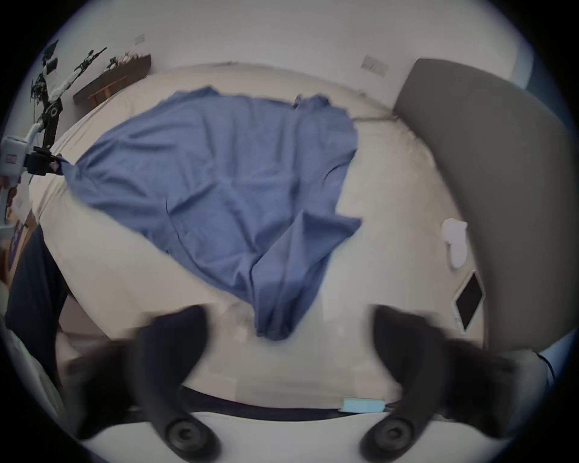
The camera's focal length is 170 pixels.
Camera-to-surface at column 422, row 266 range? About 21.6 centimetres
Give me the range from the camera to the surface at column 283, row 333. About 13.6 centimetres
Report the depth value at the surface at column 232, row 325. About 13.8 centimetres
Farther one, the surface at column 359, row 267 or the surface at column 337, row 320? The surface at column 359, row 267
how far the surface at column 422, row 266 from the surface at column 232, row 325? About 27.8 centimetres
